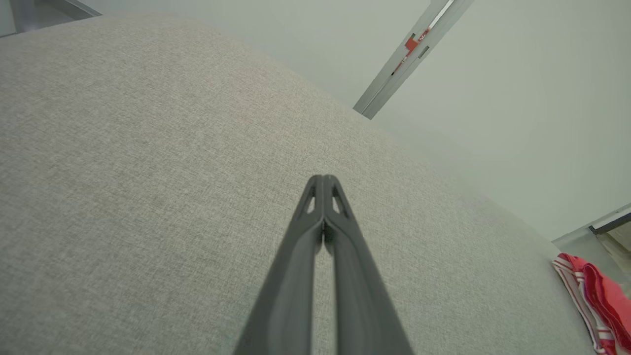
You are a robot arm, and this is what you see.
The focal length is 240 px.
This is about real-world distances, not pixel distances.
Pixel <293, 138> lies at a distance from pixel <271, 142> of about 3.0 cm.
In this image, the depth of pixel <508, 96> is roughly 65.3 cm.
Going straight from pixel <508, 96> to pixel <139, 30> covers 84.3 cm.
